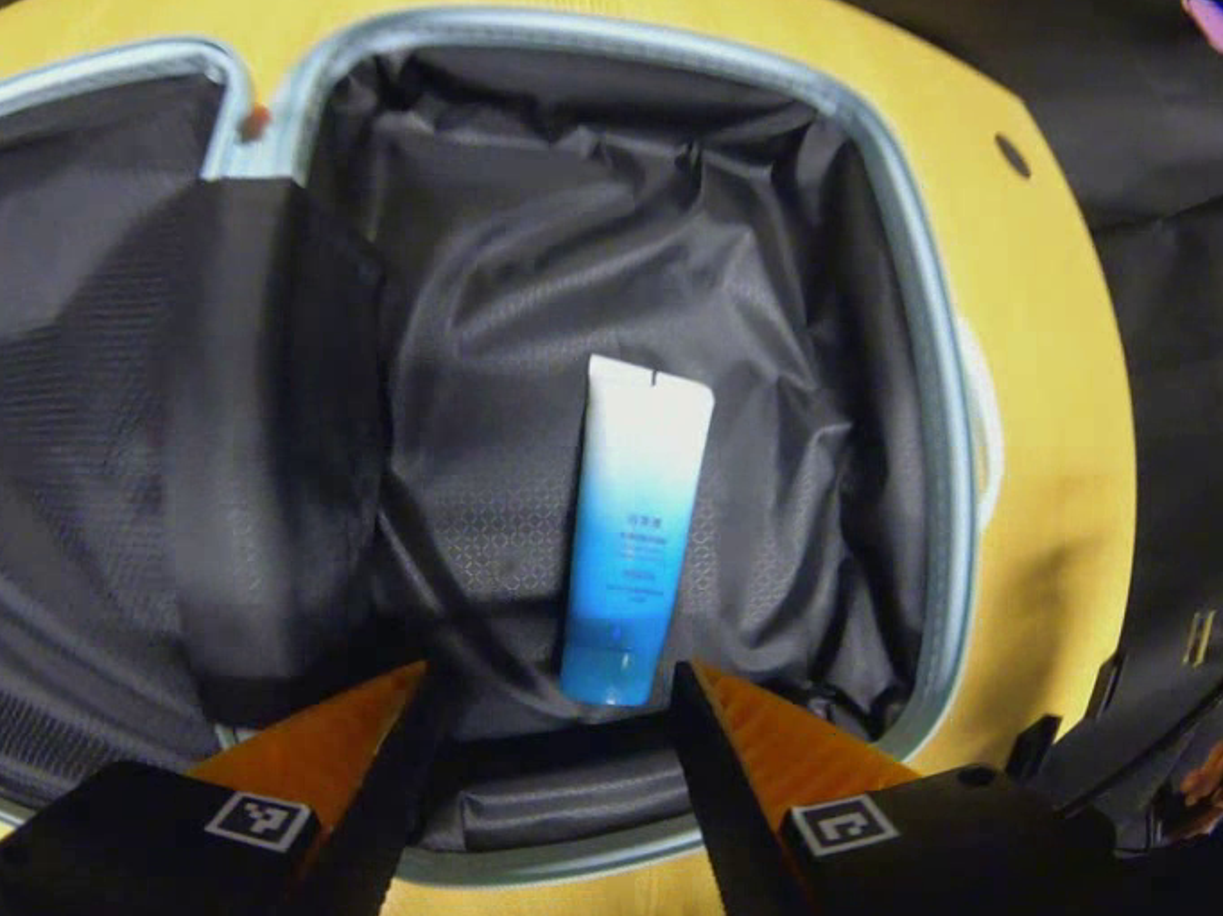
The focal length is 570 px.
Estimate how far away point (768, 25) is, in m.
0.275
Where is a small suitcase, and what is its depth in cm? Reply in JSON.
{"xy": [954, 379], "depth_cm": 15.8}
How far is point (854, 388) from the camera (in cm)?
19.7
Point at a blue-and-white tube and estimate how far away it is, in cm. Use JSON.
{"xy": [632, 531], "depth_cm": 18.0}
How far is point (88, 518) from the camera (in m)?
0.114
